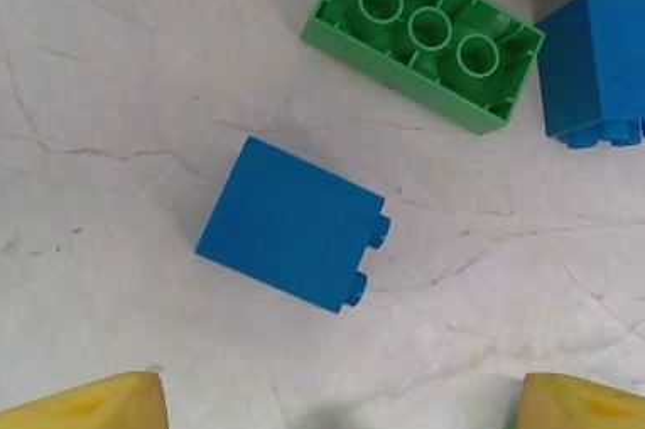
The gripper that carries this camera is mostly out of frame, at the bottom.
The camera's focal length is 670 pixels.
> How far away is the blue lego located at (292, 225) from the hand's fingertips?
2.9 inches
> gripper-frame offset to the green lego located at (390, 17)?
right: 0.6 inches; up: 1.0 inches; forward: 4.8 inches
